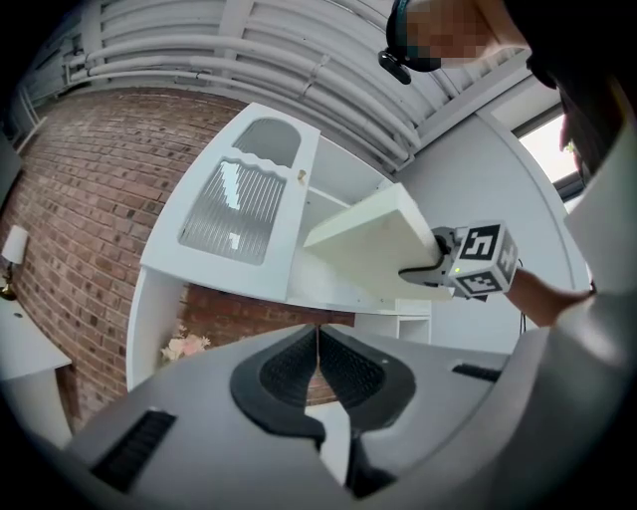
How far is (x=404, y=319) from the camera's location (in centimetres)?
48.5

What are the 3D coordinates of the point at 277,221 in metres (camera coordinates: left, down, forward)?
(0.093, -0.071, 0.330)

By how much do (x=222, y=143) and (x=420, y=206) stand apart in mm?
1445

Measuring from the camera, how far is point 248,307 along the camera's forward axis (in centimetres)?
53.3

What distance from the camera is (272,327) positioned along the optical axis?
0.551 meters

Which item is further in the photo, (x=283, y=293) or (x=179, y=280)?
(x=179, y=280)

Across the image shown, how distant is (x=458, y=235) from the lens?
196 millimetres

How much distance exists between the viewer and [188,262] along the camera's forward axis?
0.230m

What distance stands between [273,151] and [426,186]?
4.512 ft

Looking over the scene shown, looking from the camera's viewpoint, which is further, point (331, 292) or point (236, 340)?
point (331, 292)

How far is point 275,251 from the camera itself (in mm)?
311

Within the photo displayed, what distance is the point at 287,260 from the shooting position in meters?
0.317

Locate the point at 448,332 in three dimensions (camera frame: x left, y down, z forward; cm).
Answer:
(-83.5, 50.9, 71.8)

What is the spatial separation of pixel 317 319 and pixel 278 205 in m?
0.519

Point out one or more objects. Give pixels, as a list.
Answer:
- slab [373, 244]

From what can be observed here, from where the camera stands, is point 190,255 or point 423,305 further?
point 423,305

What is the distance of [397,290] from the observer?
362mm

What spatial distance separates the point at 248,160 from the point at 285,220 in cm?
19.6
